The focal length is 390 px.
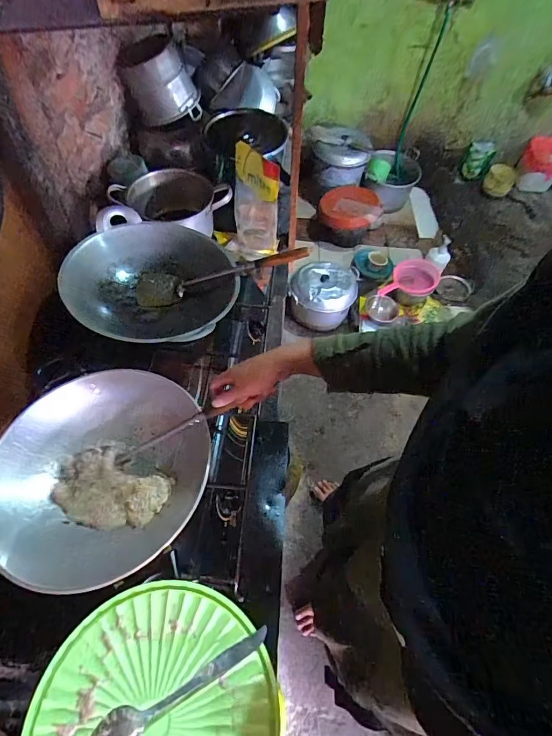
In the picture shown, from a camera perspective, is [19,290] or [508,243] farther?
[508,243]

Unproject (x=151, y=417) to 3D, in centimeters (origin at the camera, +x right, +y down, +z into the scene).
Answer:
(-22.5, 9.0, 71.7)

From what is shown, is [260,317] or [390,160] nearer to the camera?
[260,317]

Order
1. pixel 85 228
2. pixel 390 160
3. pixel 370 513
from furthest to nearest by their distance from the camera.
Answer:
pixel 390 160, pixel 370 513, pixel 85 228

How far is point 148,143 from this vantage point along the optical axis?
4.340ft

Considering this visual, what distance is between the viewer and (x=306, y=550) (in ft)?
4.489

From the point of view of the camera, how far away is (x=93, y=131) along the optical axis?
3.629 feet

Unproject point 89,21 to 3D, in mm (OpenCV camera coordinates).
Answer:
(-286, -533, 606)

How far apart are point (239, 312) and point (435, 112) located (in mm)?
1945

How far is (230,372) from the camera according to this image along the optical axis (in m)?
0.588

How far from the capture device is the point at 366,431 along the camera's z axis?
1.555m

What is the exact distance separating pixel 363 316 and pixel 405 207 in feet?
2.713

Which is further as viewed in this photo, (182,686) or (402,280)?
(402,280)

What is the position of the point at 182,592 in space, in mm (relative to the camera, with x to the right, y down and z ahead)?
(-92, 220, 387)

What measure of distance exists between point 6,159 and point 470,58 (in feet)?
7.133

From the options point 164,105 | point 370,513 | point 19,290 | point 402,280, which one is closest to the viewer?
point 19,290

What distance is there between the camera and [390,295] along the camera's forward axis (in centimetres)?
177.5

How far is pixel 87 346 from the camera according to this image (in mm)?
961

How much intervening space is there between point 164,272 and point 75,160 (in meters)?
0.396

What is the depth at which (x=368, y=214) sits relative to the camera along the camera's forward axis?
6.469 feet

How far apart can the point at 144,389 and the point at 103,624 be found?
0.401 meters

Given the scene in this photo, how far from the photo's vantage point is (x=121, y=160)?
3.994ft

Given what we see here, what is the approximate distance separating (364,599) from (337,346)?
3.693 ft
